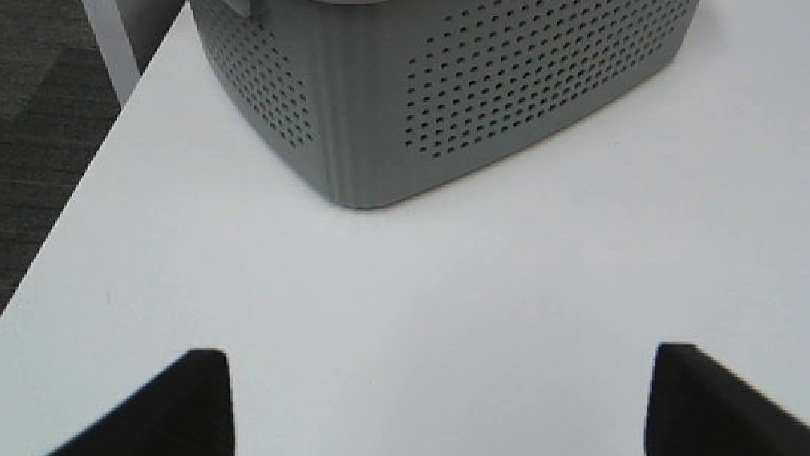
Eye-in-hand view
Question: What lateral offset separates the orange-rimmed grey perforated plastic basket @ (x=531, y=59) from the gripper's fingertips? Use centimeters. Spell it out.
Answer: Right: six centimetres.

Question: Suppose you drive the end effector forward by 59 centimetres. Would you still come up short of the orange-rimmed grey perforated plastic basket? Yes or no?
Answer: No.

